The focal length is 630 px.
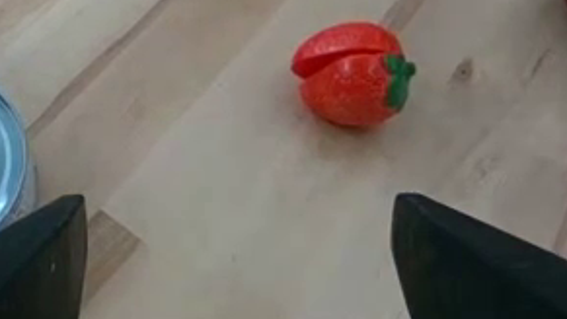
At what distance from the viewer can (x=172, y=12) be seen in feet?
1.00

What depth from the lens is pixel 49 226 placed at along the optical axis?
0.09 meters

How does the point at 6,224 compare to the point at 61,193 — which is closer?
the point at 6,224

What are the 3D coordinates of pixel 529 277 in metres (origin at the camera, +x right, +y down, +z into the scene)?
(0.028, 0.013, 0.079)

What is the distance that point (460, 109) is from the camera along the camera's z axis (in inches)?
12.25

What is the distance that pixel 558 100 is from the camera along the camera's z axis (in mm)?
325

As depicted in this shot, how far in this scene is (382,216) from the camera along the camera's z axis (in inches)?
10.98

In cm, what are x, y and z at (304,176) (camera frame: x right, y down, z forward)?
(0.8, 0.7, 28.0)

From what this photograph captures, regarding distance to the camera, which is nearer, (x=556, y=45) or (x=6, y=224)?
(x=6, y=224)

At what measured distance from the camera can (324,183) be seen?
0.920 feet

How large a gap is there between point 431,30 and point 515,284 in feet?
0.88

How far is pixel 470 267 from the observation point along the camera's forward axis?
0.09 meters

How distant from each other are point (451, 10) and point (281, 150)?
0.416 feet

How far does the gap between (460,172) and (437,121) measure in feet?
0.09

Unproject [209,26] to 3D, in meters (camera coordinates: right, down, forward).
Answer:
(-0.037, -0.066, 0.305)

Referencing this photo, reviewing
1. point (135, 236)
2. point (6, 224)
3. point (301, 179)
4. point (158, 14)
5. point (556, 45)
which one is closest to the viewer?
point (6, 224)

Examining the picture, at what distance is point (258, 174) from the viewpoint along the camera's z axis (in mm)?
276

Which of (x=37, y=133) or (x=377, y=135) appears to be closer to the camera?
(x=37, y=133)

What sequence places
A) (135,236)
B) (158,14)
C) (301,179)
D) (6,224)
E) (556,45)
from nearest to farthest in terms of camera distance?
(6,224) → (135,236) → (301,179) → (158,14) → (556,45)

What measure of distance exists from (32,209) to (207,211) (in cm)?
7.2

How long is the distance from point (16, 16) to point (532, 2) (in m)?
0.27

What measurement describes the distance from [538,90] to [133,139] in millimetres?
197

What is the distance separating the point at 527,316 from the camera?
0.08 m
